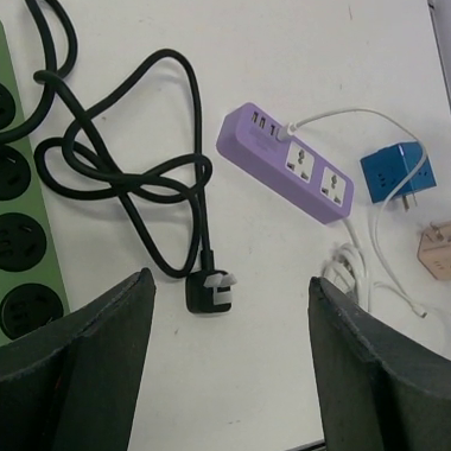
> Which side of the bright blue boxy plug at pixel (388, 164), right or left in the image, would need padding to protect it from a sideways knock against the purple power strip at pixel (286, 166)?
left
> If I tell a helper to swap the purple power strip at pixel (286, 166) with the bright blue boxy plug at pixel (388, 164), in which direction would they carry the purple power strip at pixel (286, 166) across the image, left or right?
right
